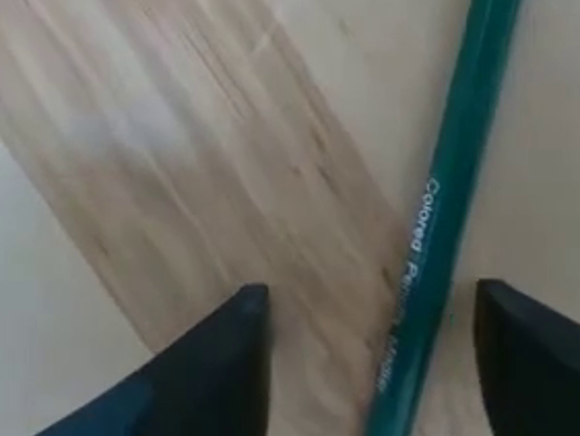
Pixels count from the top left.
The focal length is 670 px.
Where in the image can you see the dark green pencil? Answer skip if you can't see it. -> (x=453, y=191)
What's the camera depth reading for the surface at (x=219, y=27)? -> 8.9 centimeters.
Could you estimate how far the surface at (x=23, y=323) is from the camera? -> 10.0 centimeters.
